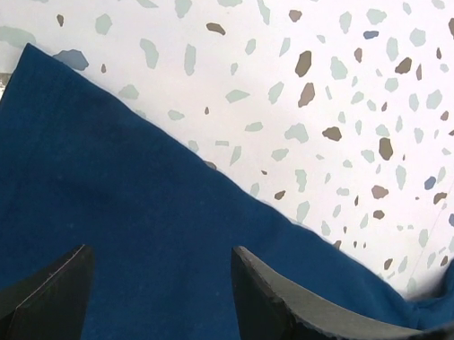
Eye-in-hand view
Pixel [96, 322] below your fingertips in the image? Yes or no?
Yes.
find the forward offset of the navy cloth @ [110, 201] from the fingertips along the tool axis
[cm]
6.5
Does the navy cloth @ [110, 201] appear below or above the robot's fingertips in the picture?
Above.
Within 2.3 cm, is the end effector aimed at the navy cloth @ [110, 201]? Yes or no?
No.
